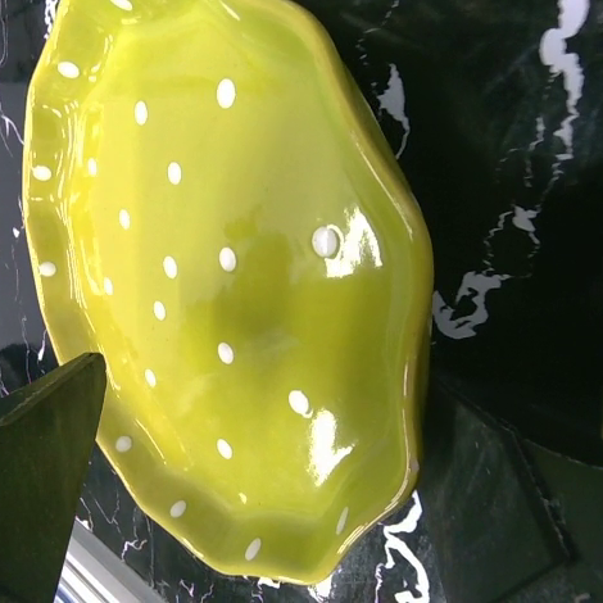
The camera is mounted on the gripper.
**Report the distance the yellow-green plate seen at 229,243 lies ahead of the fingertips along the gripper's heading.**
3.3 cm.

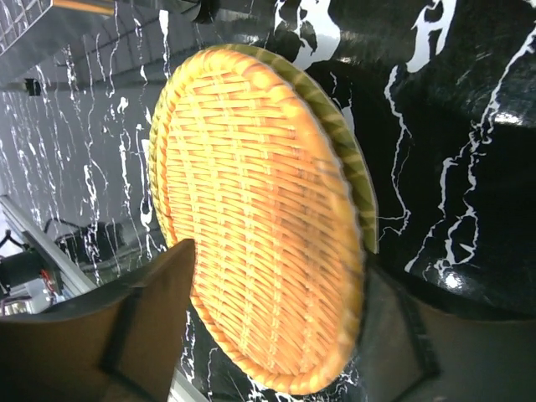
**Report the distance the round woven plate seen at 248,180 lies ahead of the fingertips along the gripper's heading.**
3.5 cm.

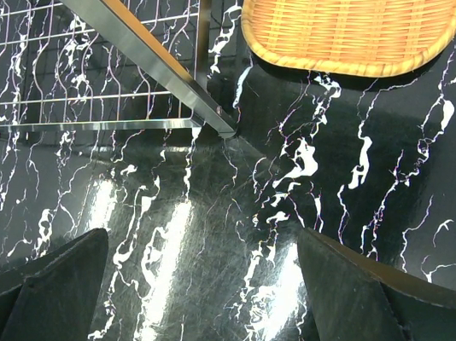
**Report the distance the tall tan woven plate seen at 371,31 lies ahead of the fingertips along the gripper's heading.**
24.1 cm.

